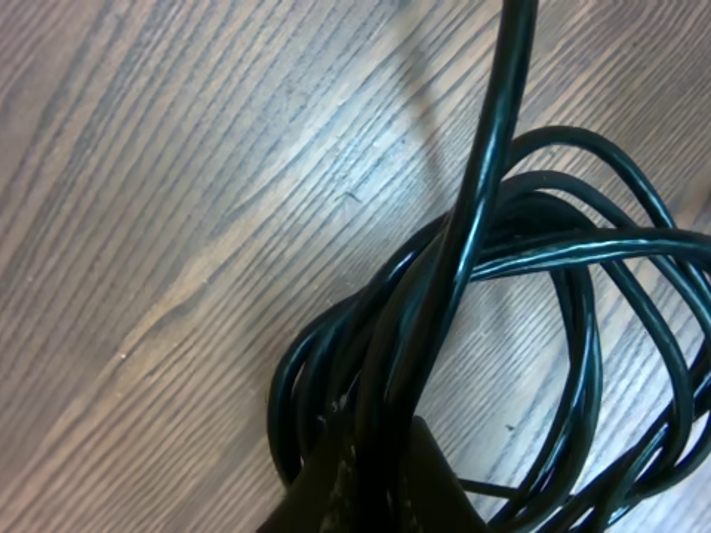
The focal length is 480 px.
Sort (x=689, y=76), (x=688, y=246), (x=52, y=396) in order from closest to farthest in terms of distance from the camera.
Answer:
(x=688, y=246) < (x=689, y=76) < (x=52, y=396)

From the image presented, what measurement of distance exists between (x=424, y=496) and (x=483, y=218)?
0.043m

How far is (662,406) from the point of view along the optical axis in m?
0.230

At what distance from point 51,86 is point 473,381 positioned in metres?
0.250

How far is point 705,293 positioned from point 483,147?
3.11 inches

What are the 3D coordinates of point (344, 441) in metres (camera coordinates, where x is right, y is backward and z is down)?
(-0.002, -0.079, 0.029)

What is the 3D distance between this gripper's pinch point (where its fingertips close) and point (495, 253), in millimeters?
46

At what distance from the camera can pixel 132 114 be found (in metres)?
0.239

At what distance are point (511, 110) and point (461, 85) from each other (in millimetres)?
167

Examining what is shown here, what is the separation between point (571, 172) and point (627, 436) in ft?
0.443

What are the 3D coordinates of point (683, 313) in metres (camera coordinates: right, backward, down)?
(0.163, -0.228, 0.023)

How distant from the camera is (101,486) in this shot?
247 mm

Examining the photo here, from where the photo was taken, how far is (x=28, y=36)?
0.240 meters

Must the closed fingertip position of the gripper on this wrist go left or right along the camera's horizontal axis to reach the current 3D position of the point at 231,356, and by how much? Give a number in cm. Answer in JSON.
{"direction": "left", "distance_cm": 6.6}

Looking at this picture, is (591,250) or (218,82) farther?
(218,82)

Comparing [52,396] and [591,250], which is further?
[52,396]

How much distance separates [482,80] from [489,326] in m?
0.119

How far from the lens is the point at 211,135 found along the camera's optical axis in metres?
0.237

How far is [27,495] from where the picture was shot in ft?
0.818

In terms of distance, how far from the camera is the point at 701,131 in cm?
22.3

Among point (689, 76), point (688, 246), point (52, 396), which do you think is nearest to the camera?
point (688, 246)

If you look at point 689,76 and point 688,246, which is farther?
point 689,76

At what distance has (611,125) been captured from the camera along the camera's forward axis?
0.740 ft

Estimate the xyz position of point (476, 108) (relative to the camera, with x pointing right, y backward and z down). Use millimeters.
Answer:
(58, -229, -76)

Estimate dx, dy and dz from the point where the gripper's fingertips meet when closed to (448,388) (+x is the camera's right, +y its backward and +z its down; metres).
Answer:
(0.041, -0.141, 0.027)

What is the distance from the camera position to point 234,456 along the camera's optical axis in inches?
9.56

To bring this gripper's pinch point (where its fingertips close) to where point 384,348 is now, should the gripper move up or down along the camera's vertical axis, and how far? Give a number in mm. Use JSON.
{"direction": "up", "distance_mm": 19}
